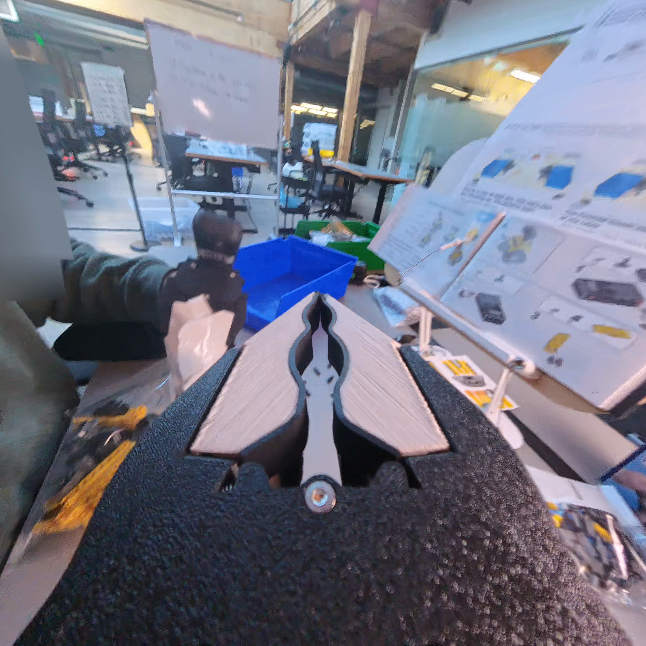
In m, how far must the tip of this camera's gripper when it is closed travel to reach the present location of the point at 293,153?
4.89

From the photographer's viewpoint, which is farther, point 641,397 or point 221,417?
point 641,397

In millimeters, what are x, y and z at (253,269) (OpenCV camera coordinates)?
(-167, -129, 653)

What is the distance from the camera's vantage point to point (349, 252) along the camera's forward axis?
78.0cm

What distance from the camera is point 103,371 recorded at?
0.40 metres

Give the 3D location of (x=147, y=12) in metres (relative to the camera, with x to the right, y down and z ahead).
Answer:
(-2.829, -5.010, 4.370)

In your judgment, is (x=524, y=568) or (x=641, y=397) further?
(x=641, y=397)

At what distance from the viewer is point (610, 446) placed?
0.41m

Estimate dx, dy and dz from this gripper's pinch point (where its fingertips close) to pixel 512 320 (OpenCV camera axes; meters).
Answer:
(0.202, 0.012, 0.136)

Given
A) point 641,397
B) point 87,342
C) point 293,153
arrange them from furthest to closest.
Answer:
1. point 293,153
2. point 87,342
3. point 641,397

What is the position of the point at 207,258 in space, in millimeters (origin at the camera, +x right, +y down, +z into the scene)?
(-136, -76, 319)

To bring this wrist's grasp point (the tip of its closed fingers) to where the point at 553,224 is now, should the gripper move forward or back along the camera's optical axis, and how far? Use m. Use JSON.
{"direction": "forward", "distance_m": 0.135}

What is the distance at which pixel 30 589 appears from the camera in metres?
0.21

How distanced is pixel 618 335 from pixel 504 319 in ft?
0.28

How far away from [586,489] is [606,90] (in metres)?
0.45

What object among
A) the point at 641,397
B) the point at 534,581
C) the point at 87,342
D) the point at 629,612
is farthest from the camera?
the point at 87,342

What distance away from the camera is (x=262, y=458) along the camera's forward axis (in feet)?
0.21

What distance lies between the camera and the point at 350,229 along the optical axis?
0.98m

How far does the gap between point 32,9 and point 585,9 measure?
735.1cm

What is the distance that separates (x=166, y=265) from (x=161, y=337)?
4.95 inches

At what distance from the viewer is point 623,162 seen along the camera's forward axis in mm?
259

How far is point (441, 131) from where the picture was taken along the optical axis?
4.91 m

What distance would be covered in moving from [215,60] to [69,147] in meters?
3.69

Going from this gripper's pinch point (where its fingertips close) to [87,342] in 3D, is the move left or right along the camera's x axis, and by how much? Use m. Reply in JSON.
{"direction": "left", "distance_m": 0.368}

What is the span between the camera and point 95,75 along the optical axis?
1770 mm

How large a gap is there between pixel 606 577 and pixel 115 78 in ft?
9.59

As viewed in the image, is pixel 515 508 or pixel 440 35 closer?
pixel 515 508
